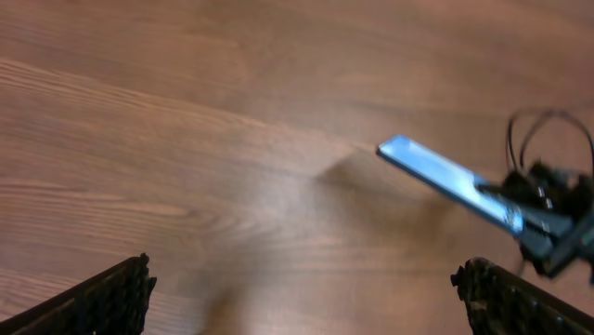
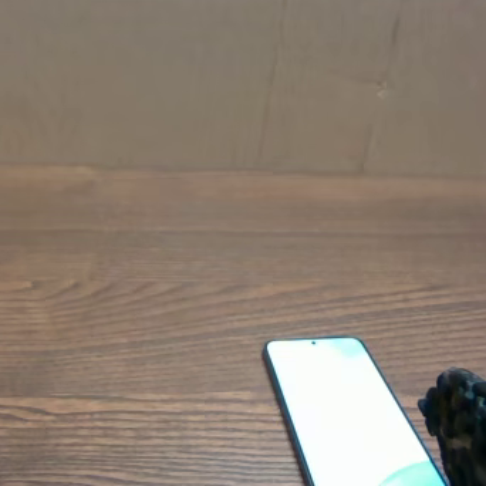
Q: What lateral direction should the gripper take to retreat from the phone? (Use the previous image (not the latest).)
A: left
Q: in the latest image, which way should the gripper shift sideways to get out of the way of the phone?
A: left
